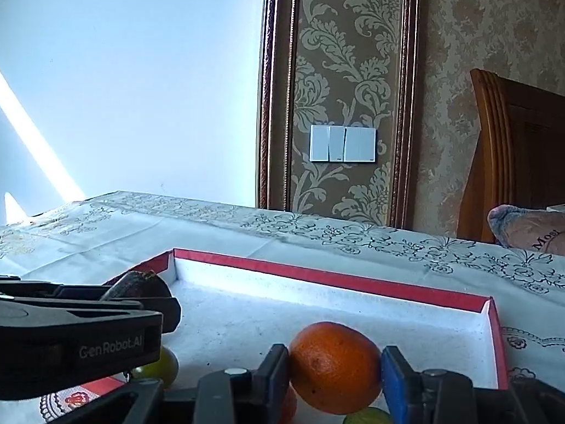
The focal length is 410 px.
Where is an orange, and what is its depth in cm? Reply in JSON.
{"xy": [333, 361], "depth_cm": 13.0}
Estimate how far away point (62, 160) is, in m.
0.81
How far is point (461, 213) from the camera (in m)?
1.22
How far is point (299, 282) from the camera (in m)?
0.36
